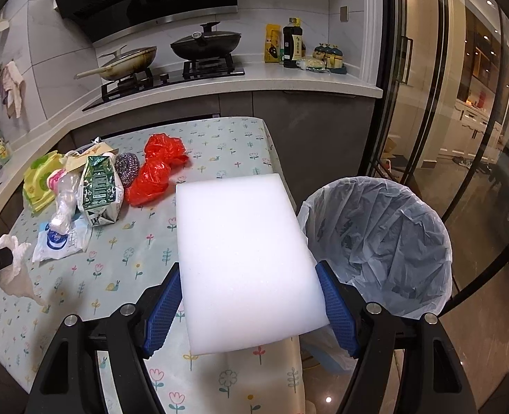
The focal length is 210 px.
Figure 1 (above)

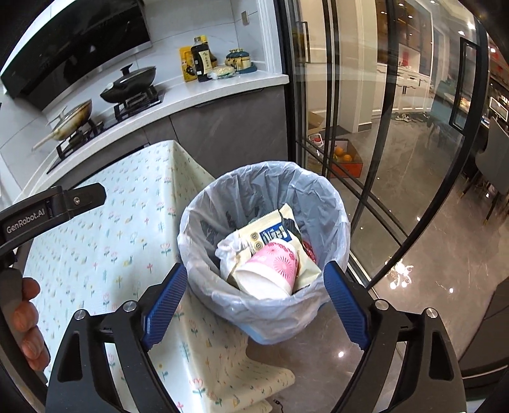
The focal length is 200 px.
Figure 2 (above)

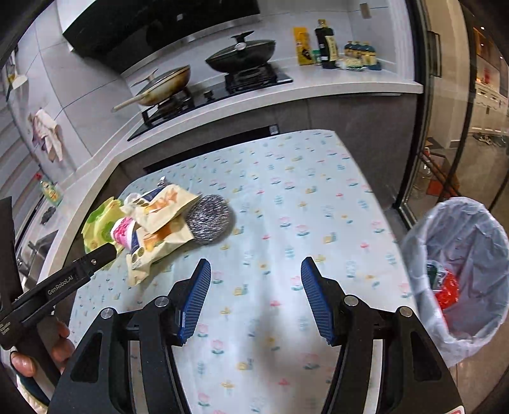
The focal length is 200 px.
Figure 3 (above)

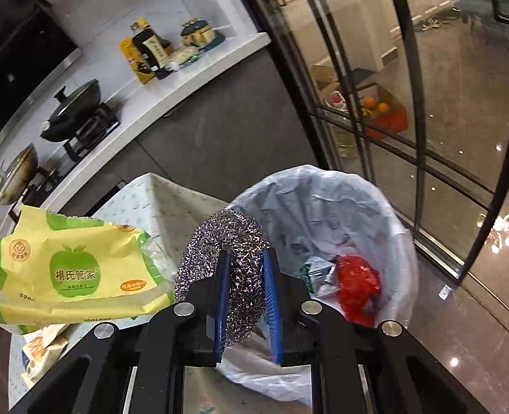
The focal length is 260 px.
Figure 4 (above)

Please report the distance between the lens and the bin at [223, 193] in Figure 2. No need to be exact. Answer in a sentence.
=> The distance between the lens and the bin at [223, 193] in Figure 2 is 0.36 m.
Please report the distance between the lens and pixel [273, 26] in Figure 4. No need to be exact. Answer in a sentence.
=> The z-distance from the camera to pixel [273, 26] in Figure 4 is 0.70 m.
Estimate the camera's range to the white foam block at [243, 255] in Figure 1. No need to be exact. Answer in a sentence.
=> The white foam block at [243, 255] in Figure 1 has a depth from the camera of 0.11 m.
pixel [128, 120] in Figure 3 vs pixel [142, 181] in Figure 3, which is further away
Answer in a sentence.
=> Between pixel [128, 120] in Figure 3 and pixel [142, 181] in Figure 3, the greater distance from the camera belongs to pixel [128, 120] in Figure 3.
